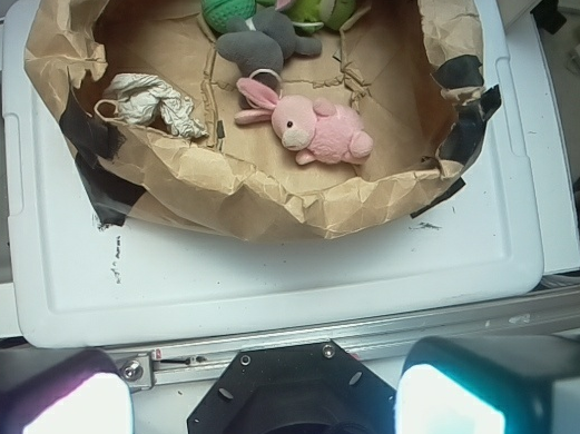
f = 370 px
Measured from the camera, the white lid at (279,275) is 10.9 inches away.
Measured from the camera, the pink bunny at (315,126) is 10.4 inches away.
Measured from the camera, the point at (224,333) is 10.6 inches away.
